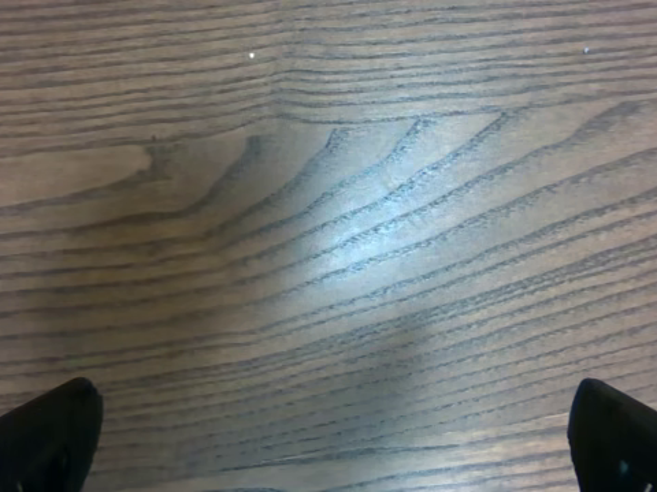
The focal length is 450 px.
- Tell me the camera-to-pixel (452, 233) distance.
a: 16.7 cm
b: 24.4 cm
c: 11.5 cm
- a
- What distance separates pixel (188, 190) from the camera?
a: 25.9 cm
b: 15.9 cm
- b
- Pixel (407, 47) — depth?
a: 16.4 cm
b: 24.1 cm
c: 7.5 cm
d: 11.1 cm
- a
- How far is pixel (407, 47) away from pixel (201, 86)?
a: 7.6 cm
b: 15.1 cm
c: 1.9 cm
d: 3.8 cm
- a
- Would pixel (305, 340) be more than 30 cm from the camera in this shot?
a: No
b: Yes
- a
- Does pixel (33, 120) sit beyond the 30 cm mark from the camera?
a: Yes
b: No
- b
